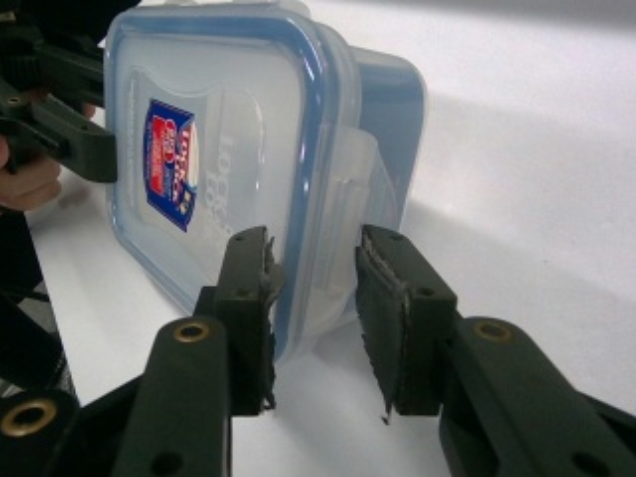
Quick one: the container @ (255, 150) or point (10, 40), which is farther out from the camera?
My answer is point (10, 40).

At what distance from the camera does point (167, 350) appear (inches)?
Depth: 2.5 in.

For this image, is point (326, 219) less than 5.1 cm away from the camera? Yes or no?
No.

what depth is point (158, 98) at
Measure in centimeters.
14.9 cm, roughly.

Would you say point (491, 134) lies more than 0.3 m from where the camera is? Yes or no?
No.

